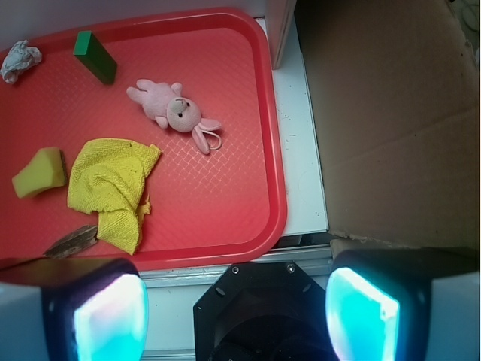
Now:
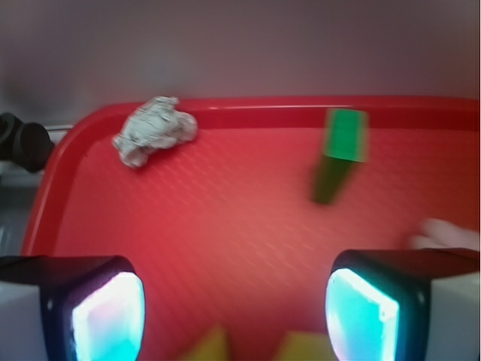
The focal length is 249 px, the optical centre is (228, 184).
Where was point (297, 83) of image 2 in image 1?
[88, 19]
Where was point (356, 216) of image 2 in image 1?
[124, 88]
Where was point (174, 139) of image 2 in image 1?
[28, 63]
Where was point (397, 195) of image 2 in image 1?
[145, 74]
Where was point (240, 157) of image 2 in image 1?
[67, 67]
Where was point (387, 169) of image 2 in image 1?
[142, 61]
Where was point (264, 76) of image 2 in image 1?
[68, 18]
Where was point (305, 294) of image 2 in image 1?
[100, 129]
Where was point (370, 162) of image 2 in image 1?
[134, 58]
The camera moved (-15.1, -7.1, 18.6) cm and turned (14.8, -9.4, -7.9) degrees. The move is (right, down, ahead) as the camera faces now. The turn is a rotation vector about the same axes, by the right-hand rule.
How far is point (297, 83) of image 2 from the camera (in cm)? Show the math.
Same point in image 1: (88, 19)
Lens distortion: too large to triangulate
Depth ~ 17.9 cm
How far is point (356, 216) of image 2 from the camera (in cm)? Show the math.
Same point in image 1: (124, 88)
Lens distortion: small
Corrected for the turn = (124, 88) rotated by (-14.8, 9.4, 7.9) degrees = (183, 150)
Shift in x = 183 - 356 = -173 px
Pixels from centre = 183 - 228 = -45 px
Depth = (focal length * move right - pixels from centre * move ahead) / shift = (249 * (-15.1) - (-45) * 18.6) / (-173) = (-3759.9 - (-837)) / (-173) = -2922.9 / (-173) = 16.9 cm
